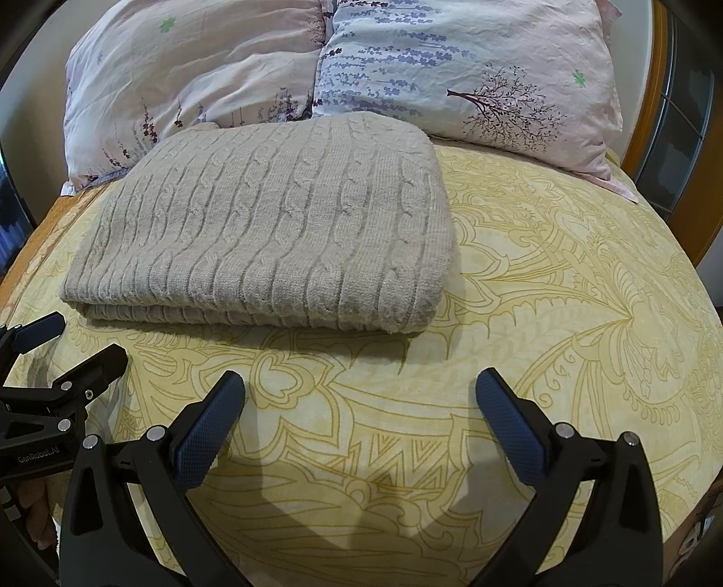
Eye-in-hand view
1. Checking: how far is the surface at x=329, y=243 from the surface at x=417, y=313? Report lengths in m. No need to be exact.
0.05
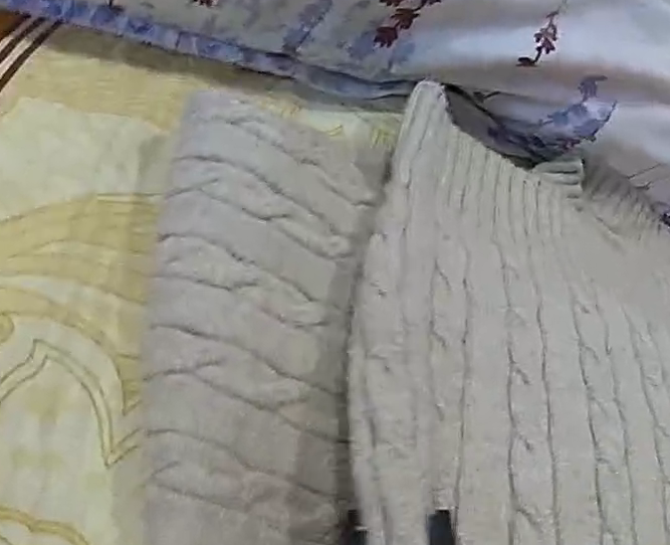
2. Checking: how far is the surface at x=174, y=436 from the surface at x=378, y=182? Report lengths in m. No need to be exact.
0.11
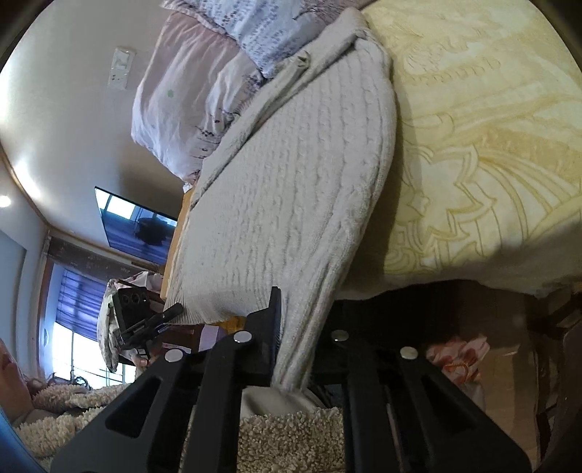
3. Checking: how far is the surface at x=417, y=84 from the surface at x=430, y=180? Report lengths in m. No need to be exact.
0.08
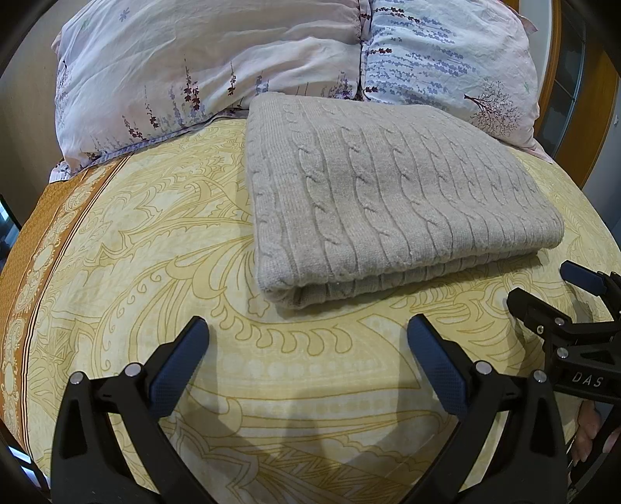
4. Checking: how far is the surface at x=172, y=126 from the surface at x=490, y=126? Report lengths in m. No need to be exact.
0.49
